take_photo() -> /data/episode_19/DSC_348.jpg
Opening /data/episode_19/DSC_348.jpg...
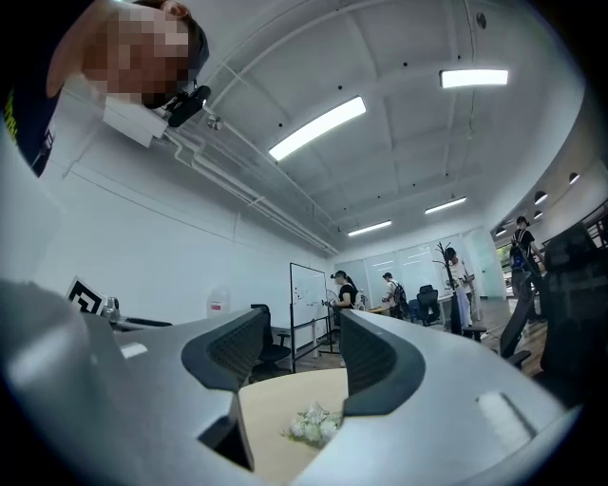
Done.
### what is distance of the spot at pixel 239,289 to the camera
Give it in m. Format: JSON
{"result_m": 2.07}

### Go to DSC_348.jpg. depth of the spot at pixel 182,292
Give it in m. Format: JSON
{"result_m": 1.38}

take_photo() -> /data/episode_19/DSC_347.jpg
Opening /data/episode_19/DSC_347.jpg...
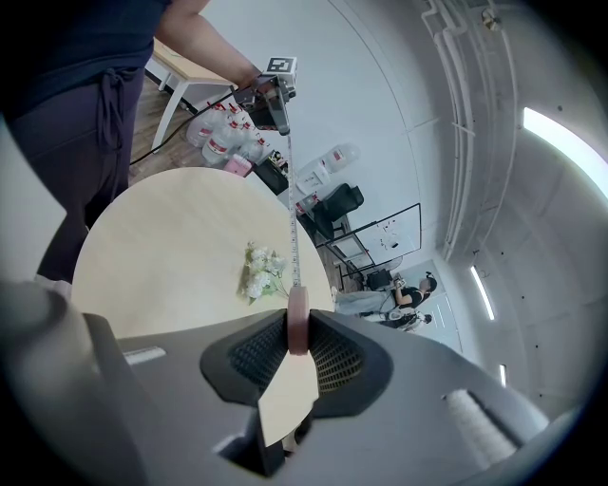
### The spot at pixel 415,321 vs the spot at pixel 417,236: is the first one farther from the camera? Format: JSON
{"result": true}

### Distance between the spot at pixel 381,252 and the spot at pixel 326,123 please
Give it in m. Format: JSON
{"result_m": 2.03}

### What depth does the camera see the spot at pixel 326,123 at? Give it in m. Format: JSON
{"result_m": 1.47}

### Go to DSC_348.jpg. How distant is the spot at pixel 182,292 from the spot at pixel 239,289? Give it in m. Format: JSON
{"result_m": 0.84}

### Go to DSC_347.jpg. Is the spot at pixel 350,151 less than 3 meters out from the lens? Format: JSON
{"result": true}

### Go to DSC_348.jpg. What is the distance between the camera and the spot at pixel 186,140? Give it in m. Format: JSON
{"result_m": 1.26}

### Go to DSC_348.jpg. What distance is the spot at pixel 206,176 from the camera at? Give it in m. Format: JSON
{"result_m": 1.66}

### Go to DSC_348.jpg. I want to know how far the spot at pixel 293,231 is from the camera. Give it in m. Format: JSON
{"result_m": 3.32}

